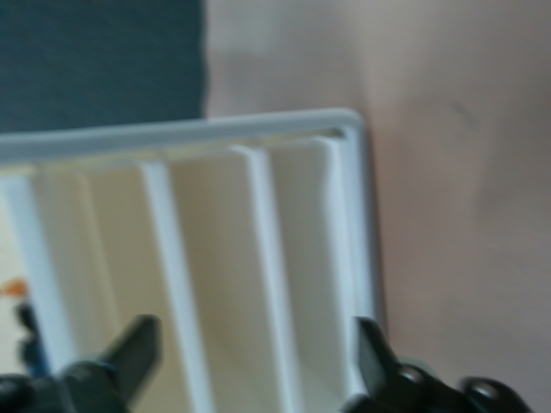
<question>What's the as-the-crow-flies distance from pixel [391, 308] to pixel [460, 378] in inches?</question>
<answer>2.6 inches</answer>
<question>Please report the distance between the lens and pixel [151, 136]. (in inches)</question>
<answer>7.3 inches</answer>
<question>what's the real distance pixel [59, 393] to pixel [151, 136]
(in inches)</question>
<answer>5.1 inches</answer>
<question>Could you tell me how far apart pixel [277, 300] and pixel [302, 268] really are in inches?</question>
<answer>3.9 inches</answer>
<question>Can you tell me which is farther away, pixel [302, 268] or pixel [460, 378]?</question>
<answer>pixel [302, 268]</answer>
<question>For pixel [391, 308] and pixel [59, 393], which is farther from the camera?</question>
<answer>pixel [391, 308]</answer>
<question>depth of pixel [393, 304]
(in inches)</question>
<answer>10.5 inches</answer>
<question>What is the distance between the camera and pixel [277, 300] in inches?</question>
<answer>9.3 inches</answer>
